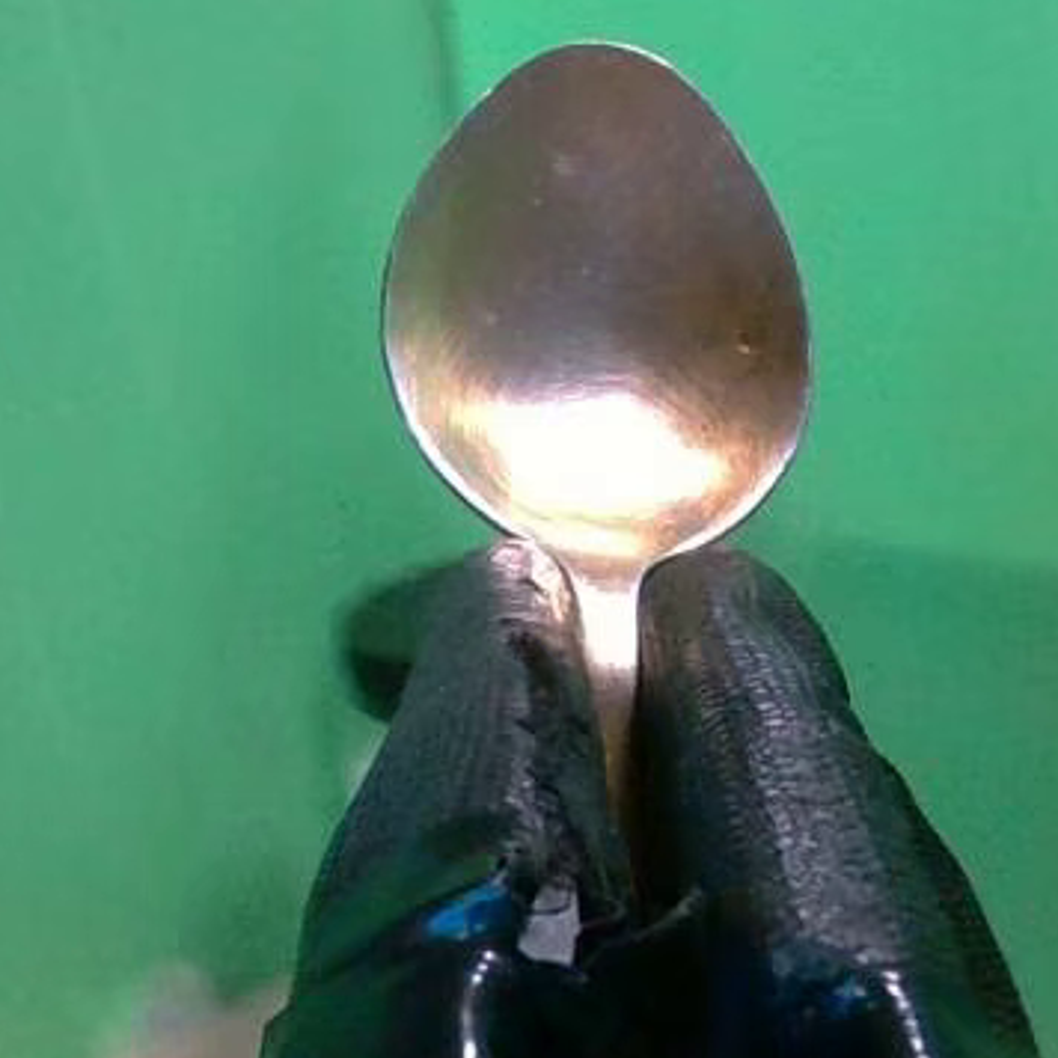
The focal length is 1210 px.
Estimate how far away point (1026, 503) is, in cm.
29.4
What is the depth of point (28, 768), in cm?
38.7
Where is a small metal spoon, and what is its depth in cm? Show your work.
Position in the image: (592, 298)
Endpoints: (468, 497), (802, 315)
Size in pixels = sqrt((802 - 468)**2 + (497 - 315)**2) = 380 px
True size ~ 3.7 cm
Distance from the camera = focal length * true size / size in pixels = 1210 * 3.7 / 380 = 11.8 cm
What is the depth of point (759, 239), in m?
0.116
